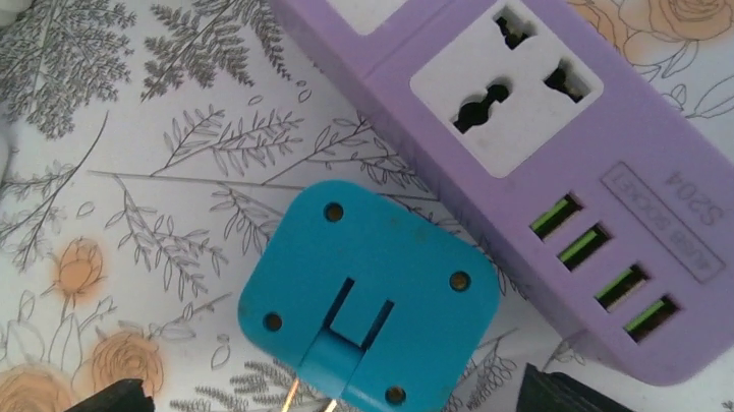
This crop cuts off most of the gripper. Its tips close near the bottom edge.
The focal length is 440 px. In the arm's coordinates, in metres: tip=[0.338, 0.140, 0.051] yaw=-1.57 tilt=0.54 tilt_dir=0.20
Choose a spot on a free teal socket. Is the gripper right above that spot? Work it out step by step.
Free teal socket: at (368, 304)
Where the gripper would land: (357, 378)
Error right in the picture ≈ 0.003 m
Error up in the picture ≈ 0.020 m
Picture right, in the arm's axes = (cos(yaw), sin(yaw)) = (cos(-1.57), sin(-1.57)) = (0.001, -1.000)
Picture up, in the arm's axes = (-sin(yaw), cos(yaw)) = (1.000, 0.001)
Move = error right * picture right + error up * picture up = 0.003 * (0.001, -1.000) + 0.020 * (1.000, 0.001) = (0.020, -0.003) m
Goal = tip + move = (0.338, 0.140) + (0.020, -0.003) = (0.358, 0.137) m
Length of the move = sqrt(0.020^2 + (-0.003)^2) = 0.02022 m
Lined up (within 0.02 m)? 0.02022 >= 0.02, so no
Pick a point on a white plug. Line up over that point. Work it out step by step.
White plug: at (506, 85)
Where the gripper would land: (357, 378)
Error right in the picture ≈ 0.039 m
Error up in the picture ≈ 0.075 m
Picture right, in the arm's axes = (cos(yaw), sin(yaw)) = (cos(-1.57), sin(-1.57)) = (0.001, -1.000)
Picture up, in the arm's axes = (-sin(yaw), cos(yaw)) = (1.000, 0.001)
Move = error right * picture right + error up * picture up = 0.039 * (0.001, -1.000) + 0.075 * (1.000, 0.001) = (0.075, -0.039) m
Goal = tip + move = (0.338, 0.140) + (0.075, -0.039) = (0.413, 0.101) m
Length of the move = sqrt(0.075^2 + (-0.039)^2) = 0.085 m
Lined up before moving (within 0.02 m)? 0.085 >= 0.02, so no
